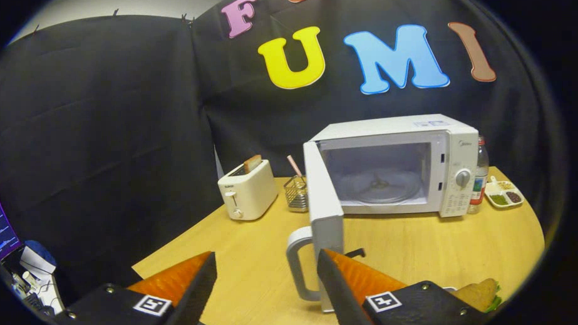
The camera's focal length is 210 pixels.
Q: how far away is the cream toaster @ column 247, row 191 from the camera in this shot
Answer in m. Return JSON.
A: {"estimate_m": 0.587}
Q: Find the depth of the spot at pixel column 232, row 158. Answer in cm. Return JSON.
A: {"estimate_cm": 110.8}
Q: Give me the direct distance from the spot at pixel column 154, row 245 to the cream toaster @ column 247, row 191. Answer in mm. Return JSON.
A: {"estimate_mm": 611}
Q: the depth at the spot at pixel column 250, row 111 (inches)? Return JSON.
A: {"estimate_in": 38.0}
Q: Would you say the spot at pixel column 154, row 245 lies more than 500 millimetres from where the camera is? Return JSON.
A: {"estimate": true}
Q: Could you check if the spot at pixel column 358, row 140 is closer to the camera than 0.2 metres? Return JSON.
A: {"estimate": false}
